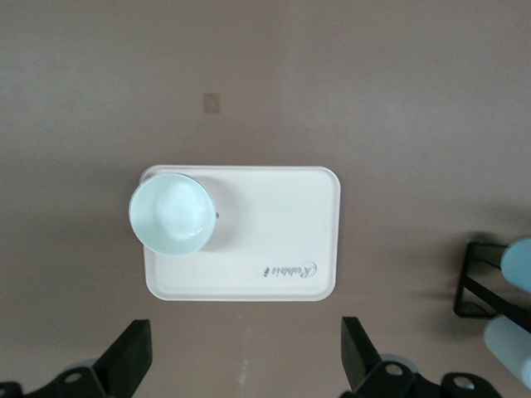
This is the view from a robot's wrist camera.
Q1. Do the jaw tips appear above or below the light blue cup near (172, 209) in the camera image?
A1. The jaw tips appear below the light blue cup near (172, 209) in the camera image.

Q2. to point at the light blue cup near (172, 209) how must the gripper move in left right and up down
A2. About 5.4 inches to the left and 0.9 inches up.

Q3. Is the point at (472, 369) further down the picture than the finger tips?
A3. Yes.

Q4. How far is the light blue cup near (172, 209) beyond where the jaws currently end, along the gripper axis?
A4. Roughly 12.9 inches ahead of the tips.

